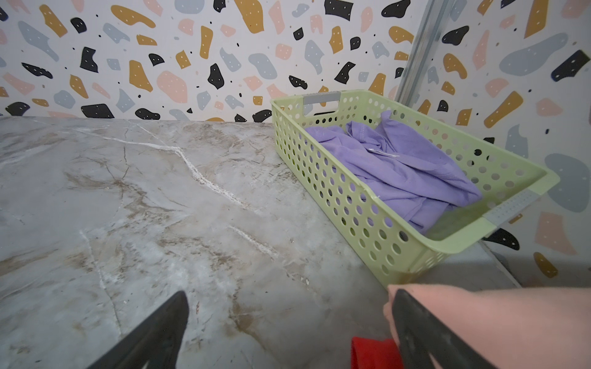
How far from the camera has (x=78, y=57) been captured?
38.7 centimetres

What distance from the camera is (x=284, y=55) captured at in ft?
1.35

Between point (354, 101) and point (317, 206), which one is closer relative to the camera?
point (317, 206)

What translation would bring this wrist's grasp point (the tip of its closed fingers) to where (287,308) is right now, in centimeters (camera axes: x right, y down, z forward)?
(-0.2, 5.2, 8.5)

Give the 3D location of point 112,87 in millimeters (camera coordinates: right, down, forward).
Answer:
(-362, -181, 419)

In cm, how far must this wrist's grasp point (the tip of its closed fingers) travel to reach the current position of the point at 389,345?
7.1

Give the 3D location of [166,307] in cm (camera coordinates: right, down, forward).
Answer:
(-4.8, 4.5, 8.0)

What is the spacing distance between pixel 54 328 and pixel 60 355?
0.02 metres

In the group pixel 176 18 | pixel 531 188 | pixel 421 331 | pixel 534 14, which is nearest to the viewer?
pixel 421 331

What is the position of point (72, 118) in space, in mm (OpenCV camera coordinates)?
(-439, -120, 416)

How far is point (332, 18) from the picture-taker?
0.38 m

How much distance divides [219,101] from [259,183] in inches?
9.87

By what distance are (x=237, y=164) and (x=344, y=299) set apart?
9.28 inches

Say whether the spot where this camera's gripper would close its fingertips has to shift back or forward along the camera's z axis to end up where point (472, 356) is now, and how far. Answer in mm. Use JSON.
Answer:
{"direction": "back", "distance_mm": 34}

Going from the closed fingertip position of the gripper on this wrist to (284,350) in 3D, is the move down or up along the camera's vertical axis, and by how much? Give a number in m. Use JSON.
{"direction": "down", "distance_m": 0.069}

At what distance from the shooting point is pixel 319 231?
9.63 inches

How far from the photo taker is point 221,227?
0.789 feet

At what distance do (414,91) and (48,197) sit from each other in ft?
2.05

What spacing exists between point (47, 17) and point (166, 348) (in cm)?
55.8

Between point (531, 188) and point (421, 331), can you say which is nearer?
point (421, 331)

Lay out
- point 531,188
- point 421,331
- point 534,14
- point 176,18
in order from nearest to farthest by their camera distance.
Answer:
point 421,331, point 531,188, point 534,14, point 176,18

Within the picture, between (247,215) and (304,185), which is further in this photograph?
(304,185)

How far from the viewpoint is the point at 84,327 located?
0.529 ft

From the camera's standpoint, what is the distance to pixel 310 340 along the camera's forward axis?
16.3 cm

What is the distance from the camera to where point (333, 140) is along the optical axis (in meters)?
0.36

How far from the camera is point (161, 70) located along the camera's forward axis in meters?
0.41

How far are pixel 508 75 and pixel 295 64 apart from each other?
0.33m
